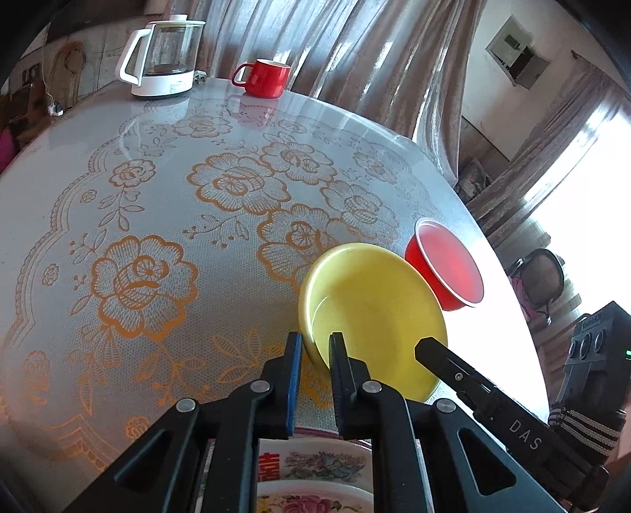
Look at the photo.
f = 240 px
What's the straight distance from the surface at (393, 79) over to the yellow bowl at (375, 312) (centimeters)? 166
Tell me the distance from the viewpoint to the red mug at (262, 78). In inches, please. 15
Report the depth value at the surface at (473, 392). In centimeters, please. 9
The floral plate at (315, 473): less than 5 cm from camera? no
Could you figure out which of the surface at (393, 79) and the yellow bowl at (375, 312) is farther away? surface at (393, 79)
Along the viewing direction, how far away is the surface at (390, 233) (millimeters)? 294
